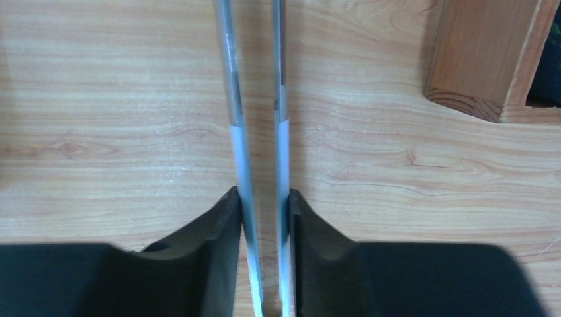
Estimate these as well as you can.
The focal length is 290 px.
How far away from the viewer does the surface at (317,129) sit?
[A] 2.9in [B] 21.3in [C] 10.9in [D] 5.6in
D
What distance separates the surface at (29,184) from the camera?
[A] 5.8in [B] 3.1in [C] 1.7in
A
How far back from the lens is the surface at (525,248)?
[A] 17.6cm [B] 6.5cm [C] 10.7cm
A
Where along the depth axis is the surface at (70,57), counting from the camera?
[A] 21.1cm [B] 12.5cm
B
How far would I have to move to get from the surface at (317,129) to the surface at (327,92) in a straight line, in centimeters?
1.9cm
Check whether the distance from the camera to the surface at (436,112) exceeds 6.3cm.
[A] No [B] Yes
B
